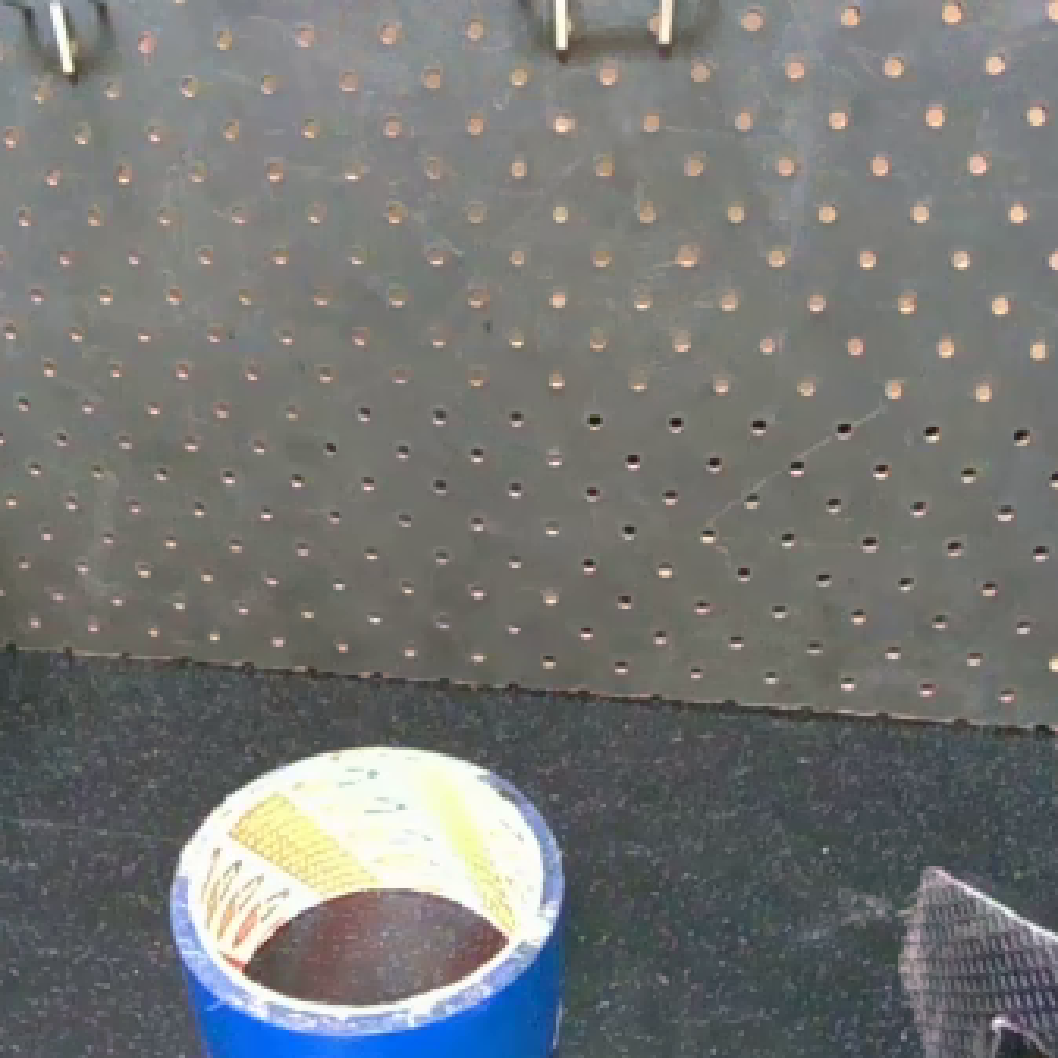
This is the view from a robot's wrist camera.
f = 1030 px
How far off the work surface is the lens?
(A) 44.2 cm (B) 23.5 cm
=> (B) 23.5 cm
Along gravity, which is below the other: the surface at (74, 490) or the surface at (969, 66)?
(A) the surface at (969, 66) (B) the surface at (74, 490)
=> (B) the surface at (74, 490)
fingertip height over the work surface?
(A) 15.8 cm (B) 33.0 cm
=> (A) 15.8 cm
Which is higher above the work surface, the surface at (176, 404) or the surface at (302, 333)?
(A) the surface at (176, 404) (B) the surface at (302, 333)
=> (B) the surface at (302, 333)
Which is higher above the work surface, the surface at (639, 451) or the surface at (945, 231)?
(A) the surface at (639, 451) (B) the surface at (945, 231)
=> (B) the surface at (945, 231)
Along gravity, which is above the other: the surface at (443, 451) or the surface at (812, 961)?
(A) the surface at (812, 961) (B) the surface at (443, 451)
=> (B) the surface at (443, 451)
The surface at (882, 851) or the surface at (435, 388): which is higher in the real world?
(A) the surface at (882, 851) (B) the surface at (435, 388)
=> (B) the surface at (435, 388)
